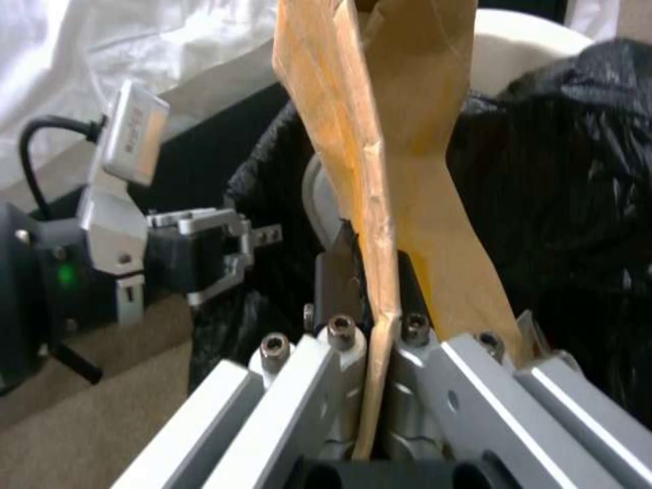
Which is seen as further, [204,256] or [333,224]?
[333,224]

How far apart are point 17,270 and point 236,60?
1.006 feet

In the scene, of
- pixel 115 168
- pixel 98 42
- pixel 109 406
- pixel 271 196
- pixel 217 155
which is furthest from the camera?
pixel 109 406

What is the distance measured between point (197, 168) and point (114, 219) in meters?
0.32

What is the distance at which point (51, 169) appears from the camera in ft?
1.56

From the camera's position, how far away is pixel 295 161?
24.8 cm

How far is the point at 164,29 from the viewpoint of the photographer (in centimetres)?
39.4

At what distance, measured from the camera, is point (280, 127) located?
236 millimetres

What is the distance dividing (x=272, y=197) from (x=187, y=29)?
248mm

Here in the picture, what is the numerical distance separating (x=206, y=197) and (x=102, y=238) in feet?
1.12

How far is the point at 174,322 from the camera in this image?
0.73 metres

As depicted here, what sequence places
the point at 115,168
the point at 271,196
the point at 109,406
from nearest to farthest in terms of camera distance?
the point at 115,168 < the point at 271,196 < the point at 109,406

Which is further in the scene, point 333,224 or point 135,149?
point 333,224

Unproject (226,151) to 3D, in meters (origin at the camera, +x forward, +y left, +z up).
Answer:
(0.483, 0.150, 0.100)

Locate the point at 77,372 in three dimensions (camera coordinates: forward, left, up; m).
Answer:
(0.740, 0.571, -0.221)

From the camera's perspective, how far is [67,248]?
176 mm

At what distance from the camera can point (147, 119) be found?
7.76 inches

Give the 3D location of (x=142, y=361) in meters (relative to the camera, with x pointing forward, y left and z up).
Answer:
(0.736, 0.420, -0.201)

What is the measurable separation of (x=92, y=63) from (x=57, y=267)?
307 mm

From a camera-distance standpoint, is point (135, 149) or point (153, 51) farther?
point (153, 51)

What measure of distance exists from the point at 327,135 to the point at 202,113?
0.37 m

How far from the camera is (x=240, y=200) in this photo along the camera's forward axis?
0.813ft

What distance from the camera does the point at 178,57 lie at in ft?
1.31
